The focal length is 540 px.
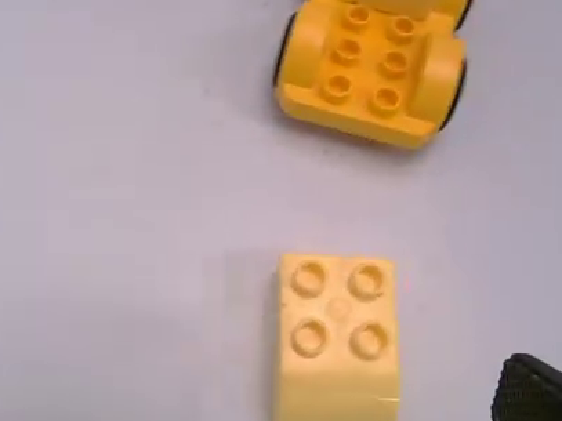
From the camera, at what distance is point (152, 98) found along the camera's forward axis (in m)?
0.193

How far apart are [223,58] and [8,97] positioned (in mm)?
80

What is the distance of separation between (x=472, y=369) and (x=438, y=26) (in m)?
0.114

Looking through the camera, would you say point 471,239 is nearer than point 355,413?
No

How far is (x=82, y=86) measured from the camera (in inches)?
7.56

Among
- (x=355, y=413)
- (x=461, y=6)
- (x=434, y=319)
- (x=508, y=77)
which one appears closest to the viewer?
(x=355, y=413)

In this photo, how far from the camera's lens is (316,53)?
17.1 centimetres

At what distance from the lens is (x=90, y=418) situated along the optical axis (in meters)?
0.149

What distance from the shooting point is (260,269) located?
172mm

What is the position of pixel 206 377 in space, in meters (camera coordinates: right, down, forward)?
(-0.022, 0.049, 0.157)

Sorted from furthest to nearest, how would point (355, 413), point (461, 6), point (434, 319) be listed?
point (461, 6)
point (434, 319)
point (355, 413)

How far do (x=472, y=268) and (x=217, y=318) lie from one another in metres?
0.084

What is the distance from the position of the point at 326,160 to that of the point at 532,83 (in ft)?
0.293

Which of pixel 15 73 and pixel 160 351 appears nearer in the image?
pixel 160 351

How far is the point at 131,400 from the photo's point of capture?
5.99 inches

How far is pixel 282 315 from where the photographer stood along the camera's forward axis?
0.147 metres

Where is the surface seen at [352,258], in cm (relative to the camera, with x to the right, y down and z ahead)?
(2.0, 1.3, 15.4)

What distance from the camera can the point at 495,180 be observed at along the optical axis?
19.4cm

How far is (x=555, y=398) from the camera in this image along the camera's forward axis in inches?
3.23

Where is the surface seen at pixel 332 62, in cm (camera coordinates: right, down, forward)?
(1.7, -5.0, 18.1)

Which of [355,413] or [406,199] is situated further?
[406,199]

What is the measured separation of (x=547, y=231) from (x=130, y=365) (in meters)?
0.142
